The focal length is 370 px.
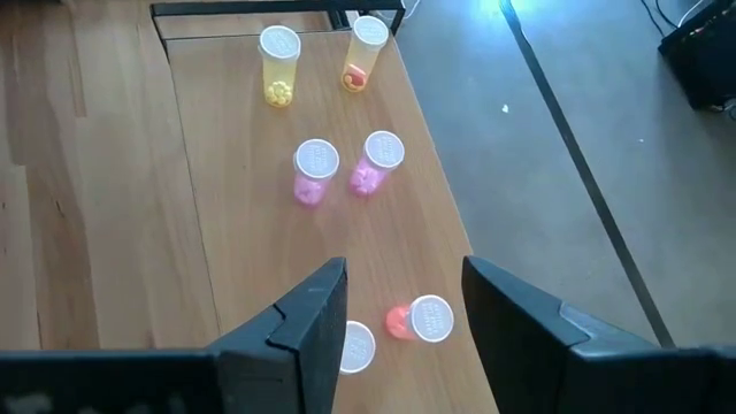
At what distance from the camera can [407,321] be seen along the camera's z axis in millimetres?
216

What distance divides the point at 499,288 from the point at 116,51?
0.52 meters

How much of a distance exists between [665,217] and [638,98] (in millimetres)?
656

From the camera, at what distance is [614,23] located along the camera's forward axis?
2083 mm

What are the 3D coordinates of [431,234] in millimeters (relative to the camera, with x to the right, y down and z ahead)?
(45, 22, 299)

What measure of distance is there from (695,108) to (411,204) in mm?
2515

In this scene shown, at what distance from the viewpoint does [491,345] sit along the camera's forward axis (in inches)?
3.41

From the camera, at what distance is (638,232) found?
1657 millimetres

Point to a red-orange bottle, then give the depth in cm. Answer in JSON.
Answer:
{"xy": [419, 320], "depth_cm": 21.2}

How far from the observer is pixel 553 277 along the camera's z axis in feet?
4.80

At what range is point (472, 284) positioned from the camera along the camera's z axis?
3.87 inches

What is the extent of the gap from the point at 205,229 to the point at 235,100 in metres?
0.10

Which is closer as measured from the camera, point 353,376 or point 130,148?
point 353,376

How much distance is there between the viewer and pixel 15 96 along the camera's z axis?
0.38 meters

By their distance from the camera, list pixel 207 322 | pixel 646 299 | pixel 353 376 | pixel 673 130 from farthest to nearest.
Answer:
pixel 673 130
pixel 646 299
pixel 207 322
pixel 353 376

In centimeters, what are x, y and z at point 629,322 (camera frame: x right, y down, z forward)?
(102.7, 46.8, 149.6)

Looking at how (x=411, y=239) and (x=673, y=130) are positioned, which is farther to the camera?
(x=673, y=130)

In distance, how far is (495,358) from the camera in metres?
0.09
